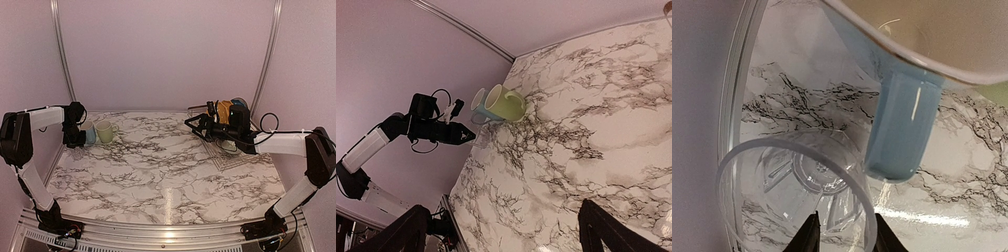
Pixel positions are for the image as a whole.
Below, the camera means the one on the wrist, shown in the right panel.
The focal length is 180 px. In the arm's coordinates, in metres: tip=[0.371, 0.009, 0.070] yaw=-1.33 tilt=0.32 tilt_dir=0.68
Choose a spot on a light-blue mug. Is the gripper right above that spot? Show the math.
Light-blue mug: pixel (902, 131)
Where the gripper would land: (855, 177)
Error right in the image: about 0.022 m
Error up in the image: about 0.059 m
Image right, in the arm's axes = (cos(yaw), sin(yaw)) = (cos(-1.33), sin(-1.33)) = (0.238, -0.971)
Image up, in the arm's axes = (-sin(yaw), cos(yaw)) = (0.971, 0.238)
Move = error right * image right + error up * image up = 0.022 * (0.238, -0.971) + 0.059 * (0.971, 0.238) = (0.063, -0.007) m
Goal = tip + move = (0.371, 0.009) + (0.063, -0.007) = (0.434, 0.002) m
Distance to move = sqrt(0.063^2 + (-0.007)^2) = 0.063 m
Lined up (within 0.02 m)? 0.063 >= 0.02, so no
